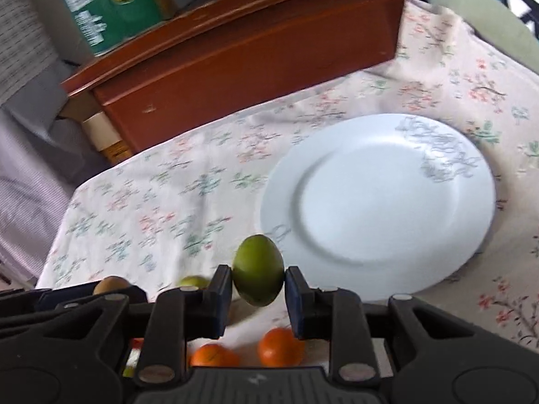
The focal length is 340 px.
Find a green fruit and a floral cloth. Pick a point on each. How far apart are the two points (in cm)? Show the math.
Green fruit: pixel (259, 262), depth: about 14.3 cm
Floral cloth: pixel (173, 213), depth: about 37.7 cm
Offset in the image plane: about 9.5 cm
Depth offset = 37.7 - 14.3 = 23.4 cm
Distance = sqrt(offset in the image plane^2 + depth offset^2) = sqrt(9.5^2 + 23.4^2) = 25.3 cm
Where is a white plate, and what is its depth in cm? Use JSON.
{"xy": [381, 205], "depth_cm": 27.2}
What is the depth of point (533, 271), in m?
0.176
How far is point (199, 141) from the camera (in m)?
0.455
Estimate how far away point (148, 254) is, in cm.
35.0
